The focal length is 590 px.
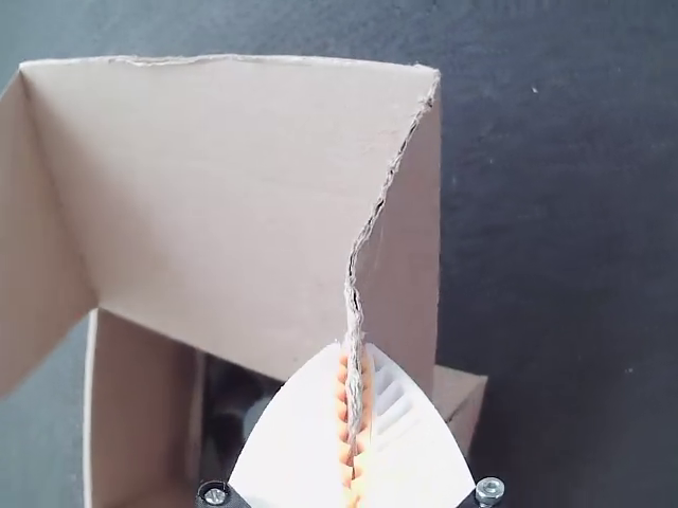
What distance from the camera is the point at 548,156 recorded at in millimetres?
263

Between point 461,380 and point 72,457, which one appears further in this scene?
point 72,457

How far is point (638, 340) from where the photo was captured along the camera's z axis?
0.802 ft

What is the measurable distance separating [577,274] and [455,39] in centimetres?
13.6

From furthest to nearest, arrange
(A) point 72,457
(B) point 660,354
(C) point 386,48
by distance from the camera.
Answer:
(A) point 72,457 > (C) point 386,48 > (B) point 660,354

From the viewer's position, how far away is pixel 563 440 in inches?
10.14

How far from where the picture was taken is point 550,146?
0.262 m

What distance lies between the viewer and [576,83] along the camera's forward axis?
0.257m

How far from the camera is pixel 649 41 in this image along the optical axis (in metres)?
0.239

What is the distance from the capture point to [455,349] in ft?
0.919

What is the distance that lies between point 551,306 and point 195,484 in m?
0.236

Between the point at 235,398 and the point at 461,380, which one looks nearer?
the point at 461,380

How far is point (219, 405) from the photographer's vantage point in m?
0.324

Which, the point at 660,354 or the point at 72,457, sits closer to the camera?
the point at 660,354

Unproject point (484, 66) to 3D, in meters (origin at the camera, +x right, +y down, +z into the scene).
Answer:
(0.070, -0.102, 0.275)

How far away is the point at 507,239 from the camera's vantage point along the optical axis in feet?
0.889

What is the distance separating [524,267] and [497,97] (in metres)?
0.085

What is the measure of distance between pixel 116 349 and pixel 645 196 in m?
0.273

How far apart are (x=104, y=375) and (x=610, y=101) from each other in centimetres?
28.8

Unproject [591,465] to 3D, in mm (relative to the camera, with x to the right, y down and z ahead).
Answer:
(122, 99, 251)

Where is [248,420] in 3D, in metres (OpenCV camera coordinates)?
(-0.055, 0.087, 0.315)

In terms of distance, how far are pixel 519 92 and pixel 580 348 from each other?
0.423 feet

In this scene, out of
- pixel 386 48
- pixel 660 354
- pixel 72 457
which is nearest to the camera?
pixel 660 354
